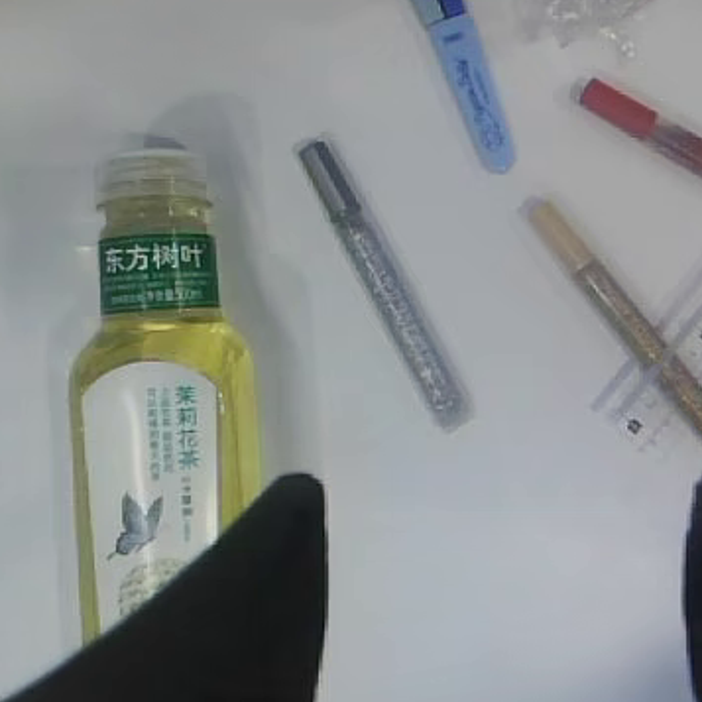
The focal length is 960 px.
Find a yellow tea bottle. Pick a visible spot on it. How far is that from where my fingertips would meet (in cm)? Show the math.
Where the fingertips would meet: pixel (510, 538), depth ≈ 12.0 cm
Yellow tea bottle: pixel (158, 415), depth ≈ 33.0 cm
Forward = object depth - fingertip depth = 33.0 - 12.0 = 21.0 cm
Right of the fingertips ≈ -11.5 cm
Down from the fingertips ≈ 1.3 cm
Total distance = √(forward² + right² + down²) = √(21.0² + (-11.5)² + 1.3²) = 24.0 cm
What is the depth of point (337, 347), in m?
0.400
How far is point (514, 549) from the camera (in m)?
0.407
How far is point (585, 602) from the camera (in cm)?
41.0
